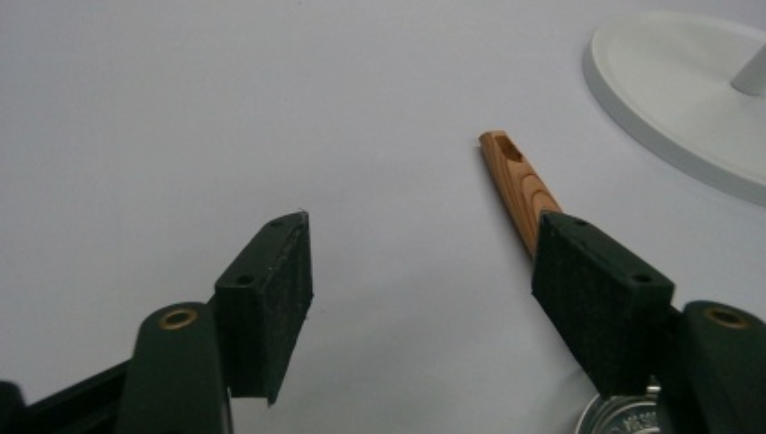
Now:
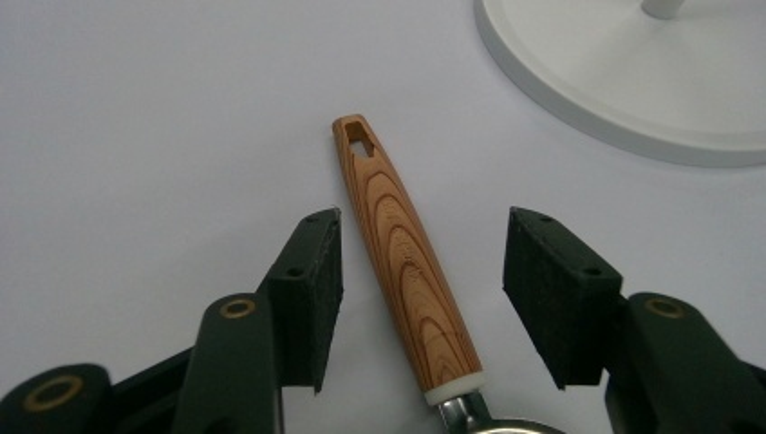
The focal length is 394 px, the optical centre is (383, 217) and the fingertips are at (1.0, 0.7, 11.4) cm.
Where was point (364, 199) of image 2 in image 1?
[519, 192]
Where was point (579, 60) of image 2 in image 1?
[680, 116]
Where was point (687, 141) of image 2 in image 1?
out of view
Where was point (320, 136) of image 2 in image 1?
[466, 146]
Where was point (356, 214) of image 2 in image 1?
[510, 204]
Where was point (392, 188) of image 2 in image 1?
[542, 187]
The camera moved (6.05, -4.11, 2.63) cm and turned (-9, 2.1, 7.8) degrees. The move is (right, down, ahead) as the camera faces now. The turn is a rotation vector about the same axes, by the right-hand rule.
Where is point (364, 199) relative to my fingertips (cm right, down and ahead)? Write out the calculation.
Same point in image 1: (519, 192)
Lens distortion: small
Corrected for the turn = (519, 192) rotated by (9, -2.1, -7.8) degrees = (497, 112)
Shift in x = 497 - 364 = 133 px
Pixels from centre = 497 - 383 = 114 px
Depth = (focal length * move right - pixels from centre * move ahead) / shift = (394 * 6.05 - 114 * 2.63) / 133 = (2383.7 - 299.82) / 133 = 2083.88 / 133 = 15.7 cm
Right of the camera = (x - centre x) * depth / focal length = (364 - 383) * 15.7 / 394 = -0.8 cm
Down from the camera = (y - centre y) * depth / focal length = (199 - 217) * 15.7 / 394 = -0.7 cm
Offset = (right, down, depth) - fingertips = (-0.8, -0.7, 15.7) - (1.0, 0.7, 11.4) = (-1.8, -1.4, 4.3) cm
Between the fingers? no
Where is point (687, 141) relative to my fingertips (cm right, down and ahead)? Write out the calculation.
Same point in image 1: out of view, so can't triangulate
Depth by eye ≈ 18.3 cm
Right of the camera ≈ 14.3 cm
Down from the camera ≈ -3.5 cm
Offset = (right, down, depth) - fingertips = (14.3, -3.5, 18.3) - (1.0, 0.7, 11.4) = (13.3, -4.2, 6.9) cm
Between the fingers? no
